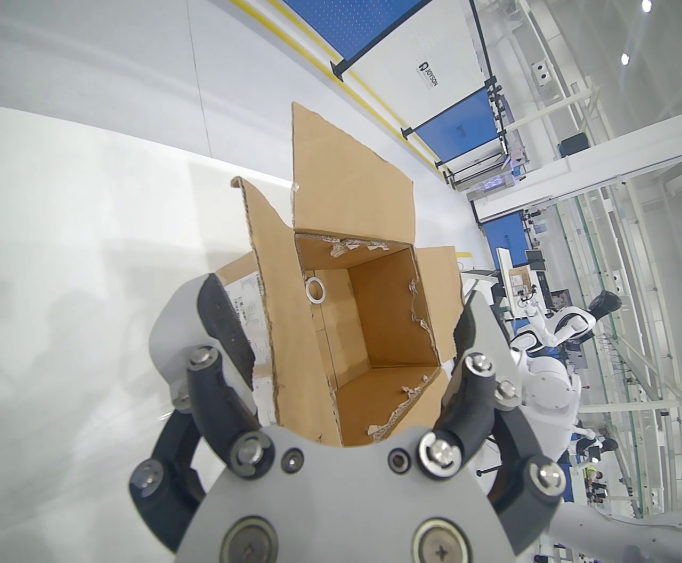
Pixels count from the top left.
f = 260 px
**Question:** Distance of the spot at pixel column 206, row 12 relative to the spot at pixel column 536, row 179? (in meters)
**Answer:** 5.556 m

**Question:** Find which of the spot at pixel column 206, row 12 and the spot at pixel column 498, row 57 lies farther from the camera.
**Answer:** the spot at pixel column 498, row 57

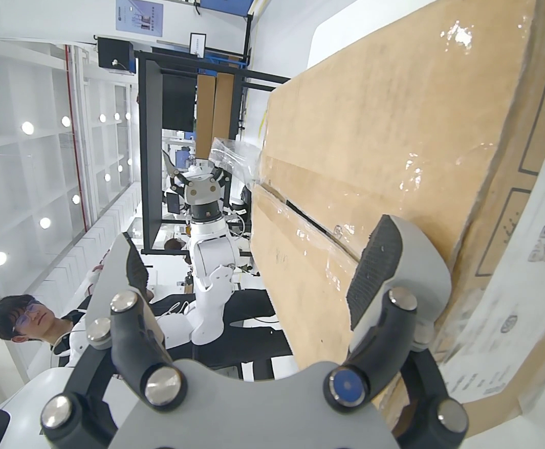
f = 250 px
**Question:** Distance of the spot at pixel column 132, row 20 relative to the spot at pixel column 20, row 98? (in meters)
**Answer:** 2.222 m

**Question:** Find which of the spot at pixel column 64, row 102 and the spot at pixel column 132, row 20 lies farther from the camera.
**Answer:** the spot at pixel column 64, row 102

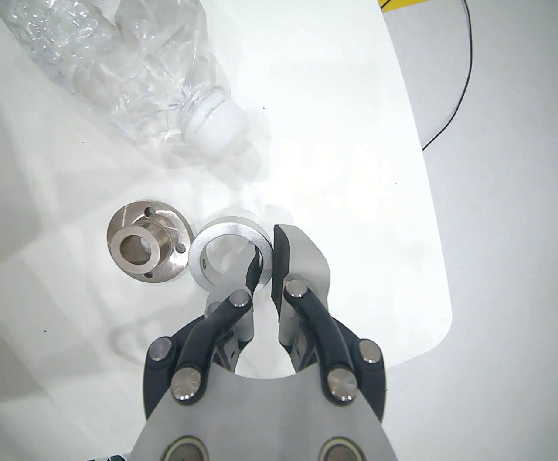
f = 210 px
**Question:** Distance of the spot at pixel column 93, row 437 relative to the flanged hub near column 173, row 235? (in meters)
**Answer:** 0.242 m

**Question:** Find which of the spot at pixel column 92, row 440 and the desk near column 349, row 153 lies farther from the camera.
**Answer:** the spot at pixel column 92, row 440

